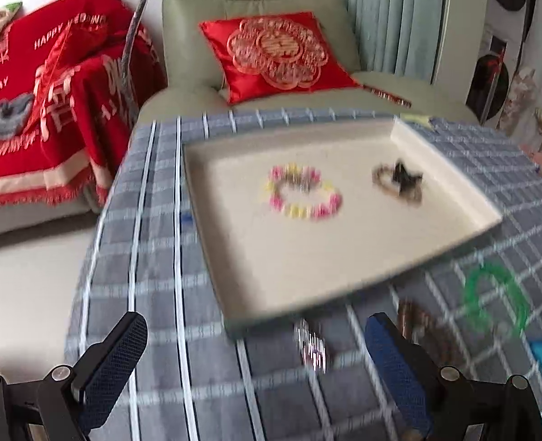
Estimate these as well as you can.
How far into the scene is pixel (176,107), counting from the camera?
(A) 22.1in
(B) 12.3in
A
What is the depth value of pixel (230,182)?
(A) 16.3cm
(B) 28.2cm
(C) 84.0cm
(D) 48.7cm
B
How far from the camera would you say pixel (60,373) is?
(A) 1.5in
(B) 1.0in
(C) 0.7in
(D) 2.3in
D
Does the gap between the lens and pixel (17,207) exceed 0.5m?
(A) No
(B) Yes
B
